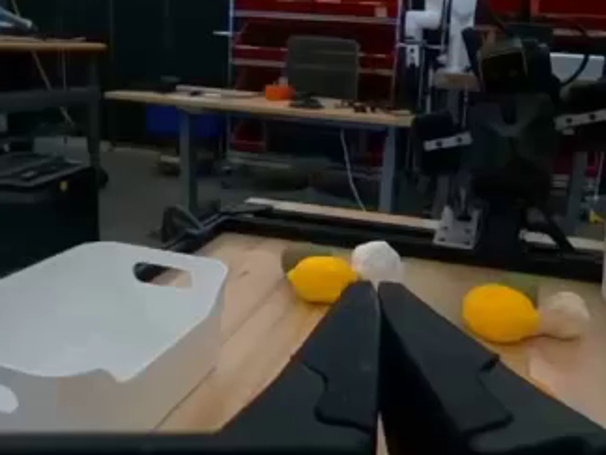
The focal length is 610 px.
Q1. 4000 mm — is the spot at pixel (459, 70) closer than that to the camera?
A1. Yep

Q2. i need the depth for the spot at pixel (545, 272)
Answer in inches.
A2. 28 in

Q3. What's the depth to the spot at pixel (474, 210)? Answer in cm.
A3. 86 cm

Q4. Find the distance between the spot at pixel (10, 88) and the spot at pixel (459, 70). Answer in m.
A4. 2.76 m

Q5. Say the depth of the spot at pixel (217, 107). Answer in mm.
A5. 3025 mm

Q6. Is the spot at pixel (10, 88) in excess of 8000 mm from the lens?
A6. Nope

